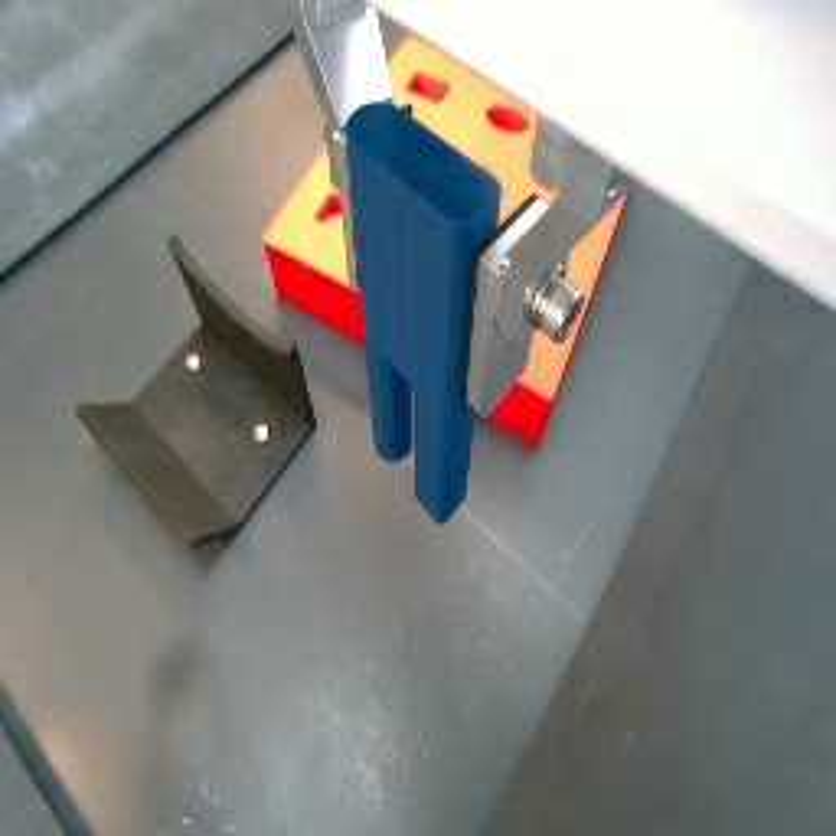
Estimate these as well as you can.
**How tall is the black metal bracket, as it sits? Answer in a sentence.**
It stands 5.9 centimeters high.

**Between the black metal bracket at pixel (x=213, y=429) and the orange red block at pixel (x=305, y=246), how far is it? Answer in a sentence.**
That's roughly 12.0 centimeters.

